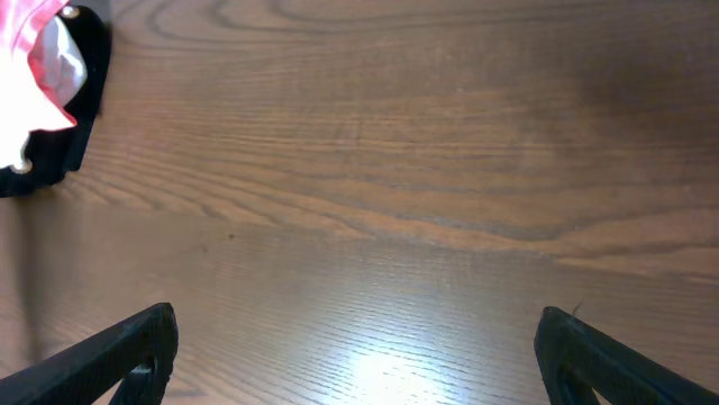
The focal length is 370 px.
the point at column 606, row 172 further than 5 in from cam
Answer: yep
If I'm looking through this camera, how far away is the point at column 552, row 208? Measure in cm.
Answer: Somewhere near 27.0 cm.
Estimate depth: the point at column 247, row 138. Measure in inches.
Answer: The camera is 15.5 in from the point at column 247, row 138.
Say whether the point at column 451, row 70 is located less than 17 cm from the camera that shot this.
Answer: nope
